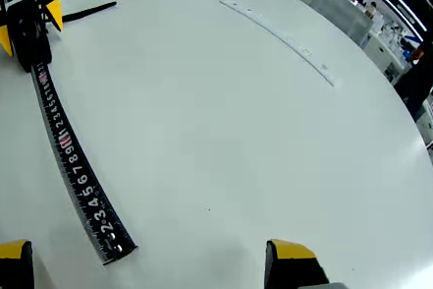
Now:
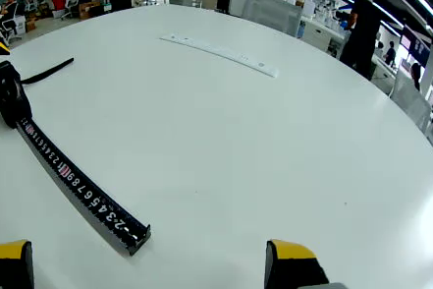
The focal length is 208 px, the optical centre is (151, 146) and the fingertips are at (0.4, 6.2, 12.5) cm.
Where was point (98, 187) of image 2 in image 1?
[94, 174]
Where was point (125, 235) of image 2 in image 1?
[108, 244]
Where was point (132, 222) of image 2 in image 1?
[121, 231]
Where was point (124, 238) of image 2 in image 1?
[106, 247]
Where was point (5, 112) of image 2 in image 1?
[20, 54]
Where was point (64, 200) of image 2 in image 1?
[58, 175]
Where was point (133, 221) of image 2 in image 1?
[121, 230]
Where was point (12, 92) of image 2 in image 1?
[29, 34]
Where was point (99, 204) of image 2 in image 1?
[91, 196]
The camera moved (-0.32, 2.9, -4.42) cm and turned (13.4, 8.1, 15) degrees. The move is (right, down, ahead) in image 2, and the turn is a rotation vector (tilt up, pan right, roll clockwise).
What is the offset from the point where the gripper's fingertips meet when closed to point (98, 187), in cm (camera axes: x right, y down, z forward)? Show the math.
Same point in image 1: (94, 174)
Lens distortion: small
Corrected for the turn = (94, 174) rotated by (-13.4, -8.1, -15) degrees = (73, 249)
Disparity in y = 249 - 187 = 62 px
Pixels from centre = 249 - 146 = 103 px
Depth = (focal length × move down - pixels from centre × move ahead) / disparity = (208 × 2.9 - 103 × (-4.42)) / 62 = (603.2 - (-455.26)) / 62 = 1058.46 / 62 = 17.1 cm
Right of the camera ≈ -4.5 cm
Down from the camera ≈ 3.5 cm
From the fingertips = (right, down, depth) - fingertips = (-4.5, 3.5, 17.1) - (0.4, 6.2, 12.5) = (-4.9, -2.7, 4.6) cm
Would the fingertips close on that exact spot? no
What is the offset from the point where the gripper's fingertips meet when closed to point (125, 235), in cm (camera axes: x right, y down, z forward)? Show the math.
Same point in image 1: (108, 244)
Lens distortion: noticeable, but triangulation still works here
Corrected for the turn = (108, 244) rotated by (-13.4, -8.1, -15) degrees = (107, 331)
Disparity in y = 331 - 235 = 96 px
Pixels from centre = 331 - 146 = 185 px
Depth = (focal length × move down - pixels from centre × move ahead) / disparity = (208 × 2.9 - 185 × (-4.42)) / 96 = (603.2 - (-817.7)) / 96 = 1420.9 / 96 = 14.8 cm
Right of the camera ≈ -2.0 cm
Down from the camera ≈ 6.8 cm
From the fingertips = (right, down, depth) - fingertips = (-2.0, 6.8, 14.8) - (0.4, 6.2, 12.5) = (-2.4, 0.6, 2.3) cm
Would the fingertips close on that exact spot? no
